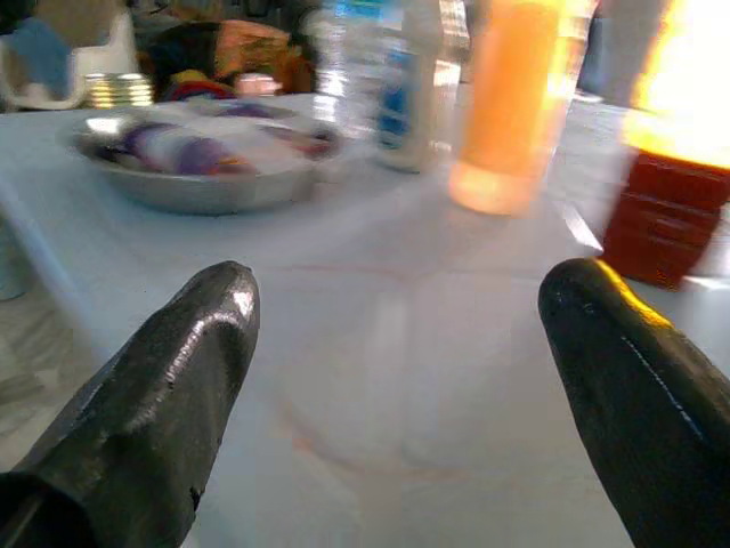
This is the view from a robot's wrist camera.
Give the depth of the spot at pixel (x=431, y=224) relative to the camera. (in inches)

Roughly 12.4 inches.

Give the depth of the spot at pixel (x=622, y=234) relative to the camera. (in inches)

Roughly 11.4 inches.

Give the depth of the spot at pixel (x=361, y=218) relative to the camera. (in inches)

Roughly 12.3 inches.

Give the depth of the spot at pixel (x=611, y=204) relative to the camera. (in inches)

Roughly 11.3 inches.

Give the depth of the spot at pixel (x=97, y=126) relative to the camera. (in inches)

Roughly 13.3 inches.

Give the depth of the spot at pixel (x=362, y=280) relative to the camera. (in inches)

Roughly 9.6 inches.

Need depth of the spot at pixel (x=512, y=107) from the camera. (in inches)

Roughly 12.5 inches.

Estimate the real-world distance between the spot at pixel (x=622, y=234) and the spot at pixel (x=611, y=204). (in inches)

Roughly 0.8 inches.

